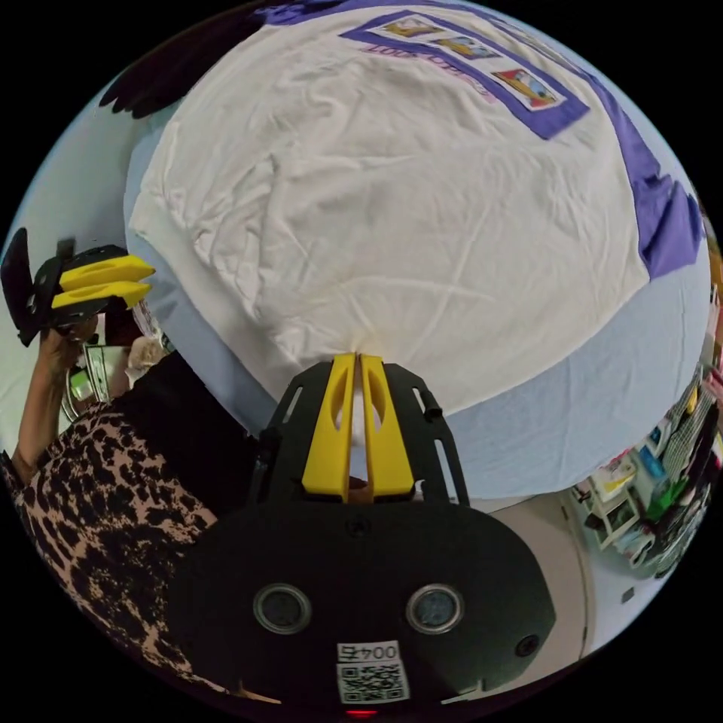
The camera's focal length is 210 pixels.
Q: I'd like the distance from the camera to pixel (212, 296). Report lengths in cm. Round it. Say it as you would aloud.
A: twenty-two centimetres
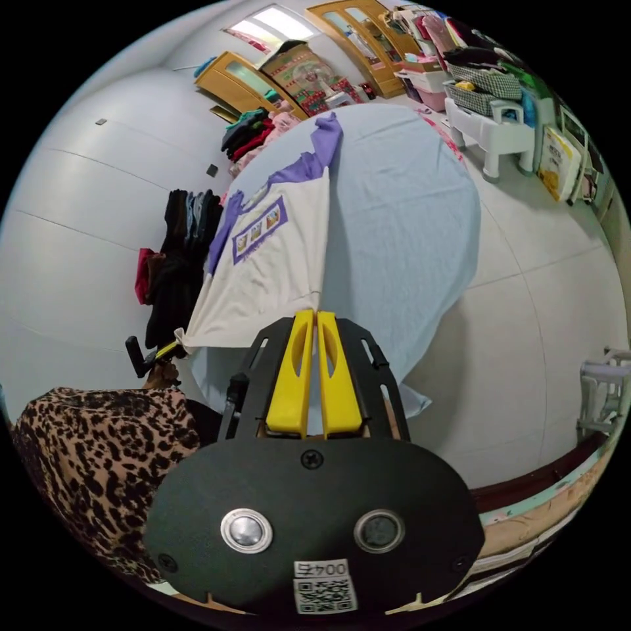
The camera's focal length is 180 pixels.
Q: I'd like the distance from the camera to pixel (206, 225). Report lengths in cm. Round it. Say it as you would aloud.
A: one hundred two centimetres
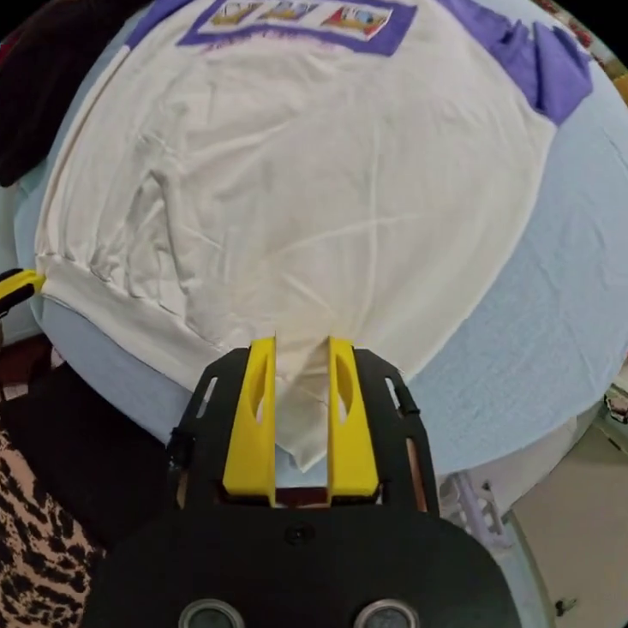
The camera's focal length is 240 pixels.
Q: I'd like the distance from the camera to pixel (315, 460). Report lengths in cm. Round it. Say it as you would aloud.
A: twenty-three centimetres
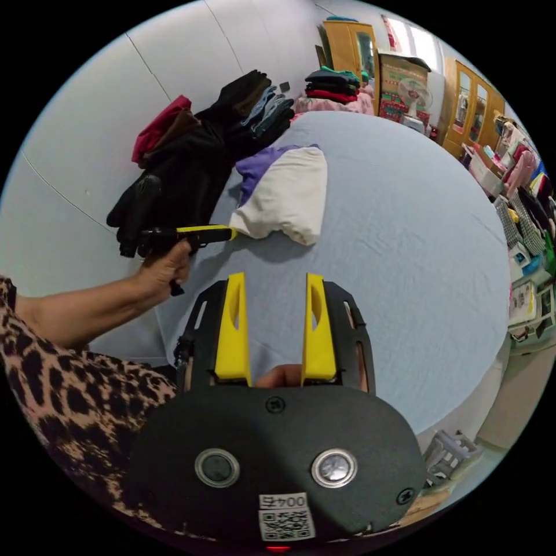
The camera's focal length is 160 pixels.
Q: I'd like the distance from the camera to pixel (279, 219). Report lengths in cm. Round it. Say it as you would aloud.
A: twenty-four centimetres
